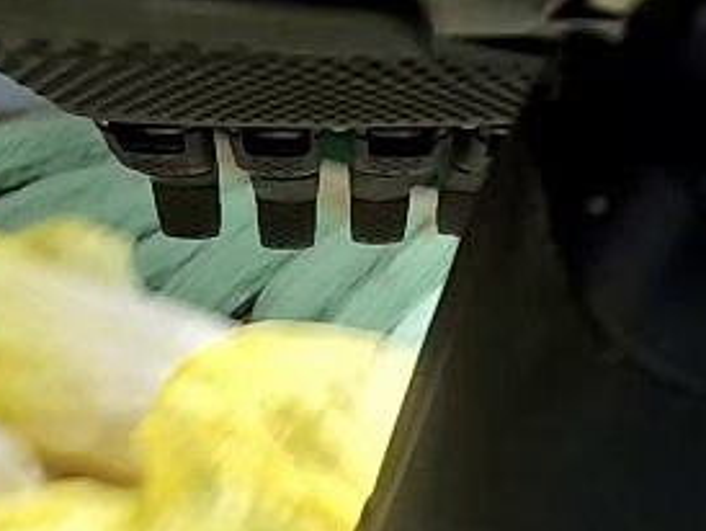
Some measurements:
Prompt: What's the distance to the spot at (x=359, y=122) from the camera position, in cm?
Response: About 9 cm.

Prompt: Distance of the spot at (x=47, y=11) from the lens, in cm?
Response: About 6 cm.

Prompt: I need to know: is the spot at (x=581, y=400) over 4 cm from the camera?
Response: Yes.

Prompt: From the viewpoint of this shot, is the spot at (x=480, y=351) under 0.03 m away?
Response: No.

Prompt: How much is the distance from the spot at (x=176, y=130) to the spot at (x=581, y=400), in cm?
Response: About 8 cm.

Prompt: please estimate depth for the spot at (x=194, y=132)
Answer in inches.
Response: About 5 in.

